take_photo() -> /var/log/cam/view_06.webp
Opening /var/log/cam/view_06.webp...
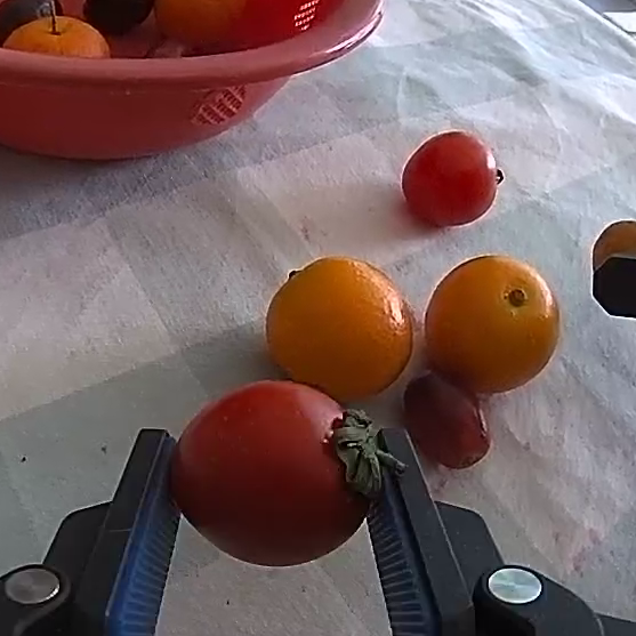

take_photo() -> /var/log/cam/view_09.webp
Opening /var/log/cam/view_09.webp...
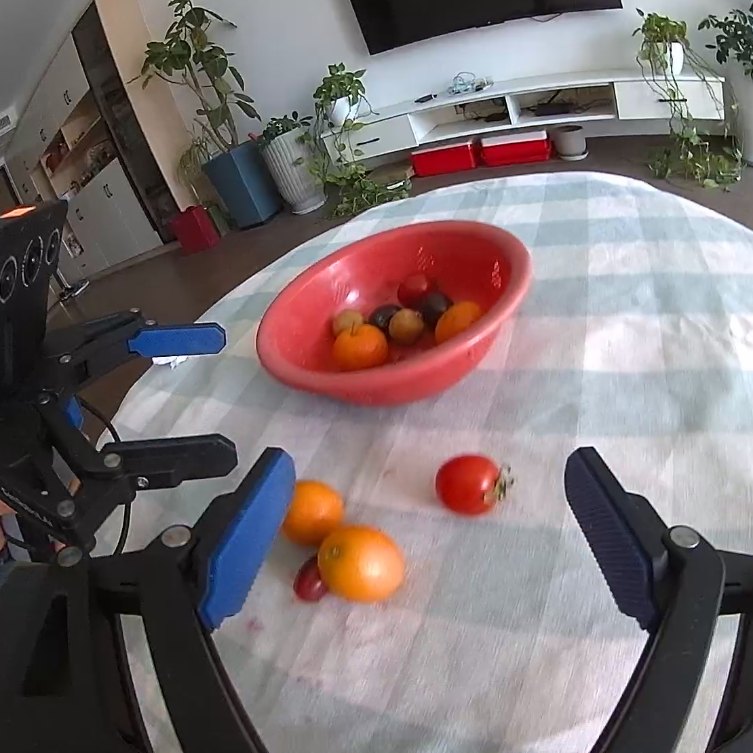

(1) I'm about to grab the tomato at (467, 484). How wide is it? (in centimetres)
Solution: 3.4 cm
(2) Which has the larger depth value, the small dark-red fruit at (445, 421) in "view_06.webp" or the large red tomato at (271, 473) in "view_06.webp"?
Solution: the small dark-red fruit
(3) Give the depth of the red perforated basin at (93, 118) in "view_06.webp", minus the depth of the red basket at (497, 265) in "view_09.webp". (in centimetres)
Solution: -11.1 cm
